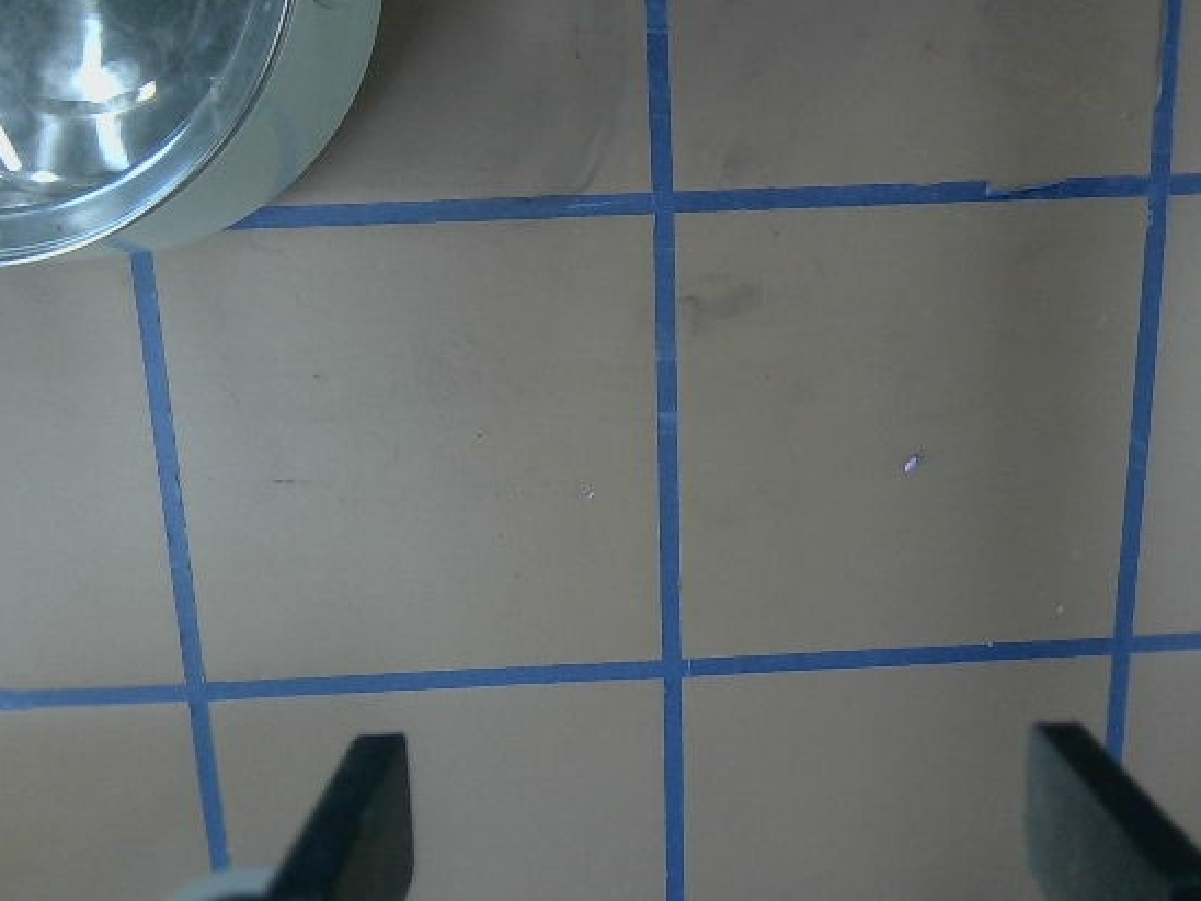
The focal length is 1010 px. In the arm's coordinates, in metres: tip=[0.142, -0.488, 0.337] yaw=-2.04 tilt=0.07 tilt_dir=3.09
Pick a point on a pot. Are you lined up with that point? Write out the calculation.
Pot: pixel (154, 23)
Going straight down, the gripper lands at: (641, 387)
Offset right in the image ≈ -0.174 m
Offset up in the image ≈ 0.154 m
Image right, in the arm's axes = (cos(yaw), sin(yaw)) = (cos(-2.04), sin(-2.04)) = (-0.452, -0.892)
Image up, in the arm's axes = (-sin(yaw), cos(yaw)) = (0.892, -0.452)
Move = offset right * image right + offset up * image up = -0.174 * (-0.452, -0.892) + 0.154 * (0.892, -0.452) = (0.216, 0.086) m
New position = tip + move = (0.142, -0.488) + (0.216, 0.086) = (0.358, -0.402) m
Distance to move = sqrt(0.216^2 + 0.086^2) = 0.232 m
Lined up (within 0.02 m)? 0.232 >= 0.02, so no
